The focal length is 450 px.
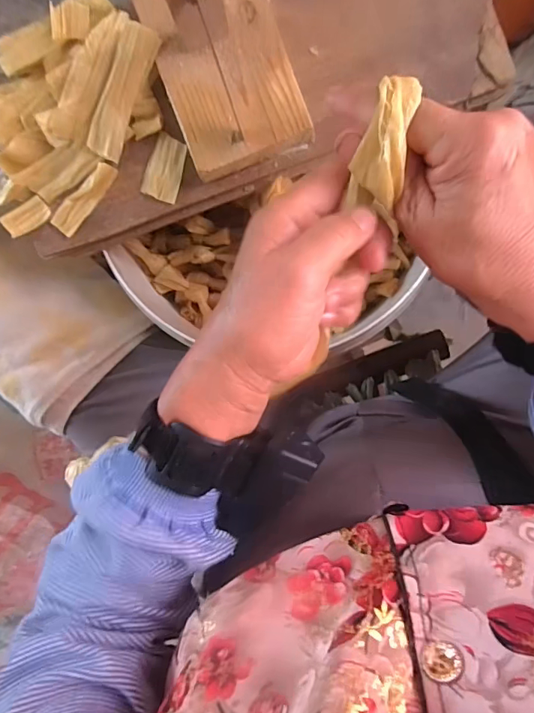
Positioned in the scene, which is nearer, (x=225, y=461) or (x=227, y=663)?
(x=227, y=663)

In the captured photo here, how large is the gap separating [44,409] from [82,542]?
0.187 m

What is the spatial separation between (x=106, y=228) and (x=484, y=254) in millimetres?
274

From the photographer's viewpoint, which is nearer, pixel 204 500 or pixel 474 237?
pixel 474 237

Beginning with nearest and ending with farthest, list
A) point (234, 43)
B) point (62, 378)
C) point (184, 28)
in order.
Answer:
1. point (184, 28)
2. point (234, 43)
3. point (62, 378)

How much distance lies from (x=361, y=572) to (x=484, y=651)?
6.4cm

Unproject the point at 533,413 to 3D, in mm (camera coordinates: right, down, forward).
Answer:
(161, 34, 268)

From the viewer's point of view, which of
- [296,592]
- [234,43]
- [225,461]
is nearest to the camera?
[296,592]

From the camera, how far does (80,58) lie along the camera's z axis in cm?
32.2

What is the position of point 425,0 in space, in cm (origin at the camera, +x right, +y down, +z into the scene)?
(11.6, -25.9, 32.0)

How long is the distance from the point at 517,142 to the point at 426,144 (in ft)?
0.125

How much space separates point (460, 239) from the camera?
0.682ft

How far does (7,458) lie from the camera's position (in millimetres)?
581

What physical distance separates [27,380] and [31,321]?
0.051 m

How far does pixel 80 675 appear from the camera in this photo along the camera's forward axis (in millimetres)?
228

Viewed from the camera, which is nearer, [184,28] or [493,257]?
[493,257]

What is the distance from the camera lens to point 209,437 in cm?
23.7

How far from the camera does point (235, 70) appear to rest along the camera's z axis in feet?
1.039

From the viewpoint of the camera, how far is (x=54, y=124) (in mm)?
333

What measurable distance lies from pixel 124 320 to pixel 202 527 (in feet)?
0.739

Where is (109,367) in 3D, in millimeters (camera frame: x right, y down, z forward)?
(-140, 9, 411)

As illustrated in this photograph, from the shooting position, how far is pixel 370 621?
0.610 feet

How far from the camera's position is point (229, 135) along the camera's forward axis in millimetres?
321
